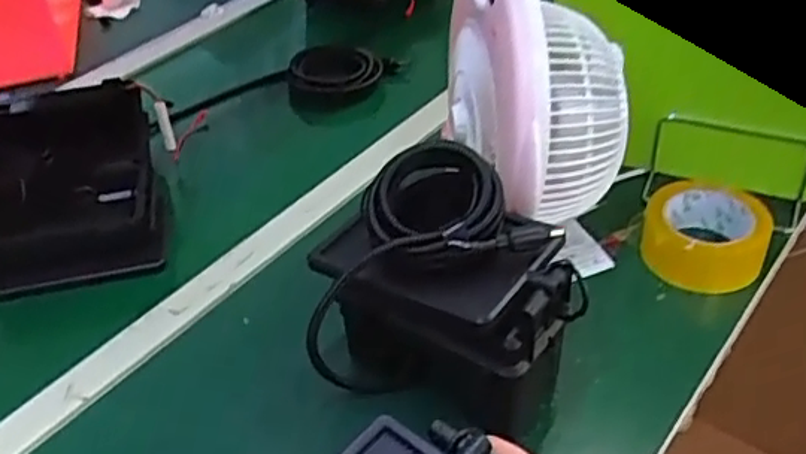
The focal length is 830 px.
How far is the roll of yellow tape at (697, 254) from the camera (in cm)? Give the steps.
Edge pixels: (640, 234), (772, 234)
True span: about 12.2 cm
Apparent span = 772 - 640 = 132 px
Depth = focal length * true span / apparent span = 830 * 12.2 / 132 = 76.7 cm
